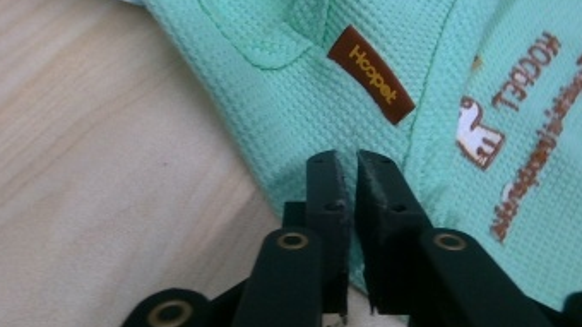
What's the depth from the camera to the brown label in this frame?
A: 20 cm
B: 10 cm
B: 10 cm
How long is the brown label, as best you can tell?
3 cm
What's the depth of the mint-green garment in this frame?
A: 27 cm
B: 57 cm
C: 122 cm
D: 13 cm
D: 13 cm
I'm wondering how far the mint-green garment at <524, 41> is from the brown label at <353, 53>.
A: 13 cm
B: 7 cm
B: 7 cm
